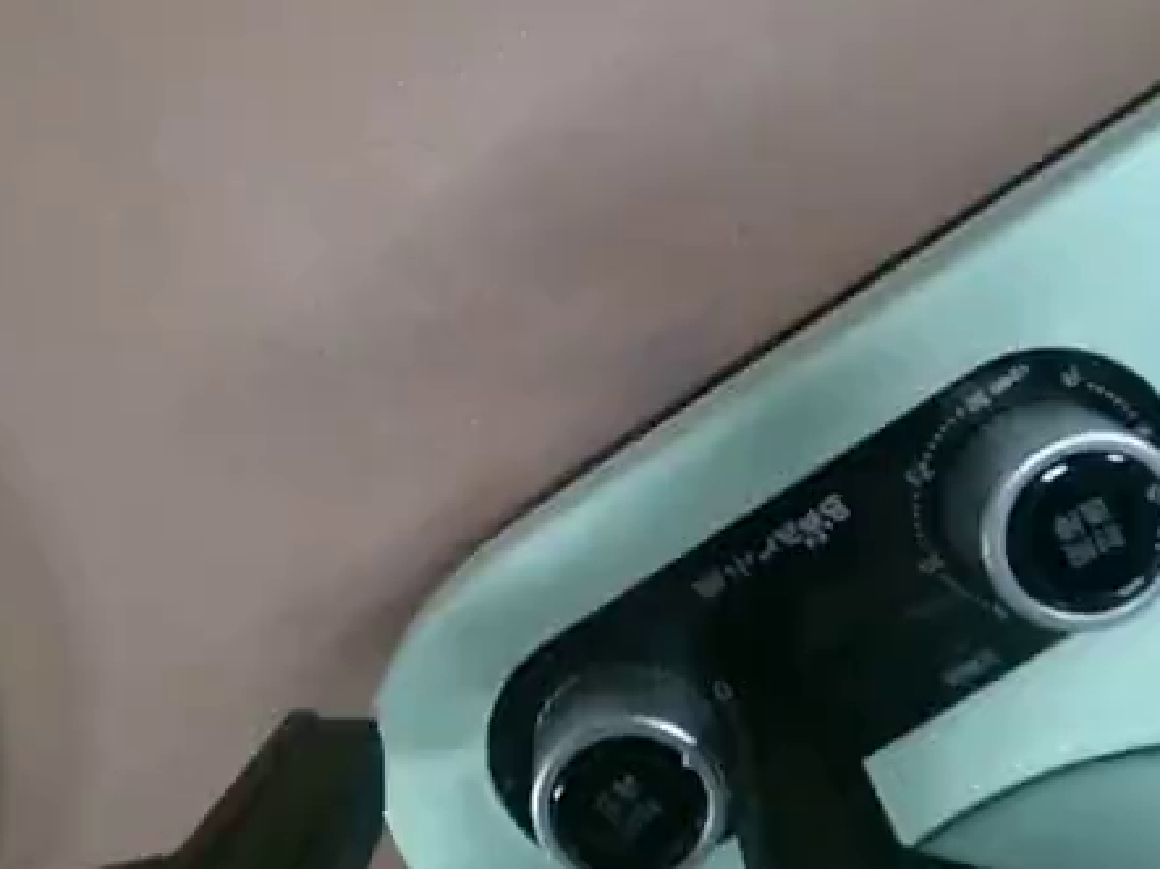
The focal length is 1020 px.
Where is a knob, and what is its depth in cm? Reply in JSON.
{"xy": [1061, 503], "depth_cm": 15.1}
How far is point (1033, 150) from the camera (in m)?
0.213
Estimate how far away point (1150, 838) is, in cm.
16.2
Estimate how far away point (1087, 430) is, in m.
0.151
